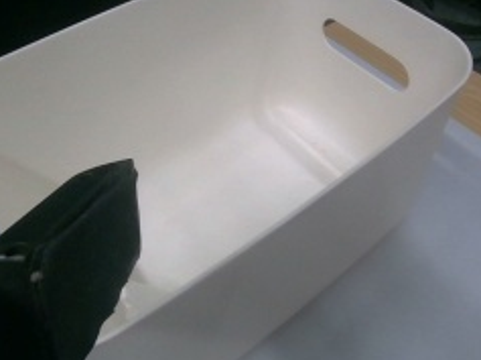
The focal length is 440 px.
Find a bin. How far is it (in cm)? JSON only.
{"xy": [256, 151], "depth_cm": 38.7}
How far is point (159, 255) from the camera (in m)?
0.327
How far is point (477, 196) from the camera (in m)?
0.353
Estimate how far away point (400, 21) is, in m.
0.274
